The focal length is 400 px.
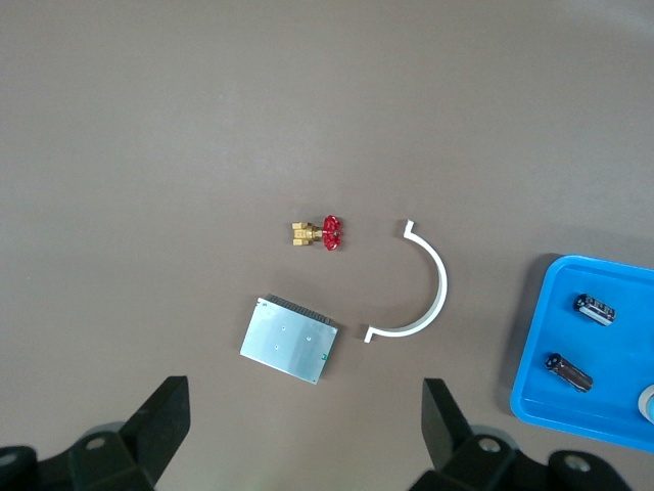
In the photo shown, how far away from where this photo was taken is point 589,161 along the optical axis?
1.857 feet

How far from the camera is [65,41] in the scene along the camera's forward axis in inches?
24.50

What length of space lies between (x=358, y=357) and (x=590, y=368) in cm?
35.6

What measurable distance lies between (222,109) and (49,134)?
29.7 cm

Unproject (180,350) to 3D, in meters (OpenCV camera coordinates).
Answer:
(-0.255, 0.170, 0.670)

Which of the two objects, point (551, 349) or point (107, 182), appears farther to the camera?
point (107, 182)

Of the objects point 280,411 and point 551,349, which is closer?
point 551,349

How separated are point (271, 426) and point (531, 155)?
59.5 centimetres

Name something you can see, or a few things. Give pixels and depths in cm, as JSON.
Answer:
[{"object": "tray", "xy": [553, 318], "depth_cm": 59.8}]

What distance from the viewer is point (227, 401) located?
0.67m

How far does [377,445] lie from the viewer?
65.6 cm

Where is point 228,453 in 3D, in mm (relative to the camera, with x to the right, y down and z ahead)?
(-178, 355, 686)

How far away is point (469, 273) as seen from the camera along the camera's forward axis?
1.982 ft

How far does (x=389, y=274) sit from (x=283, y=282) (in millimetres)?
169

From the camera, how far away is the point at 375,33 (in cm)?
57.3

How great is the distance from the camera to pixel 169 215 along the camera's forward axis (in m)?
0.64

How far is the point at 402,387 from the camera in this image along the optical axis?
2.093ft

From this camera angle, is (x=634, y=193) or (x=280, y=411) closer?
(x=634, y=193)
